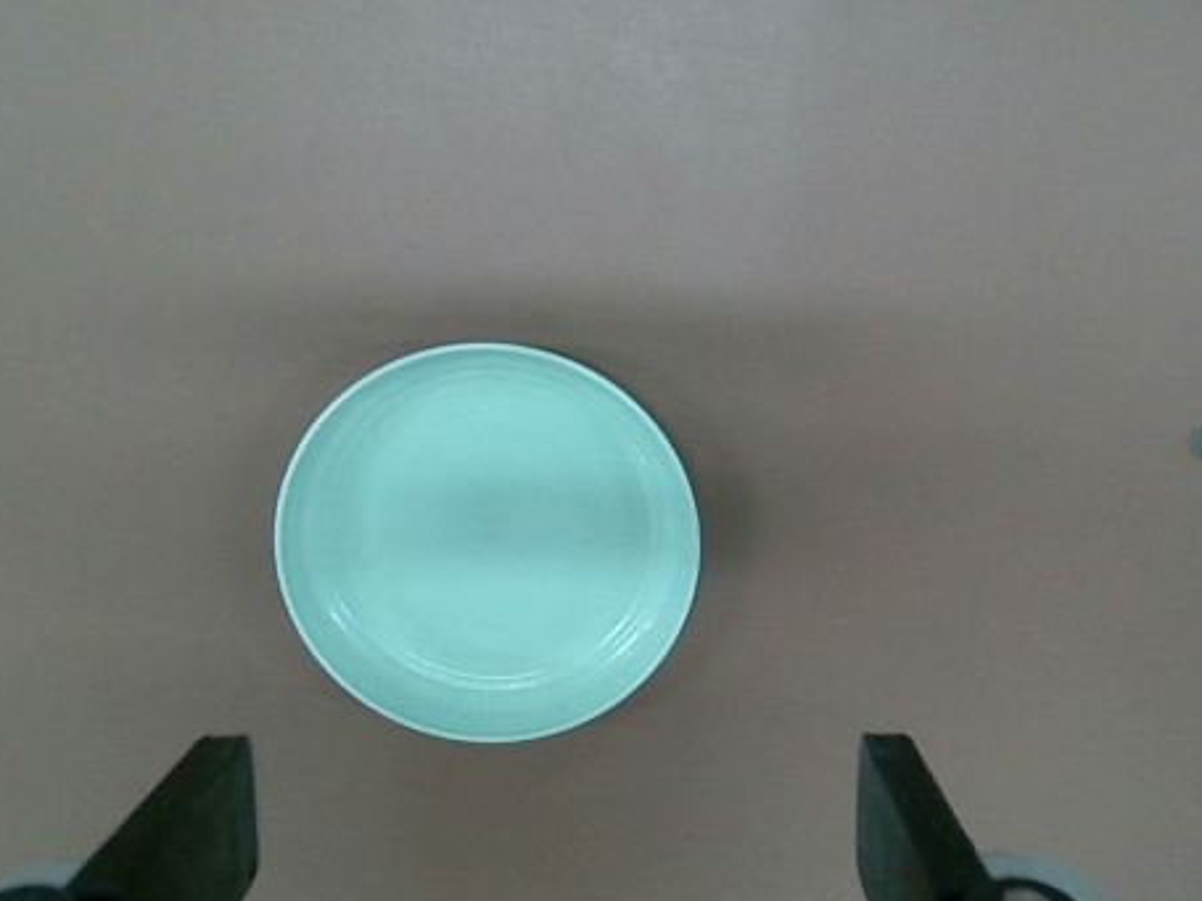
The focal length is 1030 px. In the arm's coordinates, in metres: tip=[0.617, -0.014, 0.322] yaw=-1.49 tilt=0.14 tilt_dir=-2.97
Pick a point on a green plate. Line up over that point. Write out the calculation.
Green plate: at (490, 516)
Going straight down, the gripper lands at: (592, 342)
Gap right in the image ≈ -0.052 m
Gap up in the image ≈ -0.083 m
Image right, in the arm's axes = (cos(yaw), sin(yaw)) = (cos(-1.49), sin(-1.49)) = (0.081, -0.997)
Image up, in the arm's axes = (-sin(yaw), cos(yaw)) = (0.997, 0.081)
Move = gap right · image right + gap up · image up = -0.052 · (0.081, -0.997) + (-0.083) · (0.997, 0.081) = (-0.087, 0.045) m
New position = tip + move = (0.617, -0.014) + (-0.087, 0.045) = (0.530, 0.031) m
Length of the move = √((-0.087)² + 0.045²) = 0.098 m
Lined up to begin with (within 0.02 m)? 0.098 ≥ 0.02, so no
